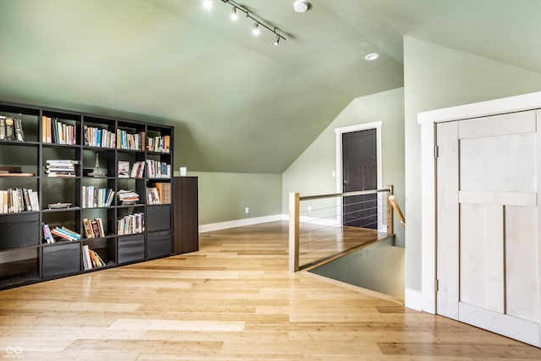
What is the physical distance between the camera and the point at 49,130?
276 centimetres

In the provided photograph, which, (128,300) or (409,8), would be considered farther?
(128,300)

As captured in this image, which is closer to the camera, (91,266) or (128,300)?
(128,300)

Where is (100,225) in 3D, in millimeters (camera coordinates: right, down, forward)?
(-2020, 537, 3109)

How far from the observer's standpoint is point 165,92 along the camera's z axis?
3.40 m

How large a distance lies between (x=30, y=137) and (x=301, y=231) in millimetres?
4335

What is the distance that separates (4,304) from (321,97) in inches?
191

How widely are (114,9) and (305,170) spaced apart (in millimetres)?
4606

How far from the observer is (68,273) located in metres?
2.84

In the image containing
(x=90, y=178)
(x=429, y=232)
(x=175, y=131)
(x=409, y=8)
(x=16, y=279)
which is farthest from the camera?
(x=175, y=131)

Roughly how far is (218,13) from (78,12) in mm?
1231

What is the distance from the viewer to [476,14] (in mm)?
1462

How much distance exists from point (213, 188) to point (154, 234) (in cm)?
197

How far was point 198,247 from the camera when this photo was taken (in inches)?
156

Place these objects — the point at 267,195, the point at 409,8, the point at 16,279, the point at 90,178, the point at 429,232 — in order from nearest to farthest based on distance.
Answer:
the point at 409,8
the point at 429,232
the point at 16,279
the point at 90,178
the point at 267,195

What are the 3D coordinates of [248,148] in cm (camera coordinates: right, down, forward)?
(-43, -64, 518)

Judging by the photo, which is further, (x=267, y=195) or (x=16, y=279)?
(x=267, y=195)

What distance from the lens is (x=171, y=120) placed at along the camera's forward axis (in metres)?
3.87

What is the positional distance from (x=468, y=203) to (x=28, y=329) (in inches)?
131

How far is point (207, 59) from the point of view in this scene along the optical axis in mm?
3216

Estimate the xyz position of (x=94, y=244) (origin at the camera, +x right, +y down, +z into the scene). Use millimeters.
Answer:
(-2390, 868, 3553)

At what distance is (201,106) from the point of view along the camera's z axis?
385 centimetres

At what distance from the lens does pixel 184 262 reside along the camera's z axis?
3389 mm
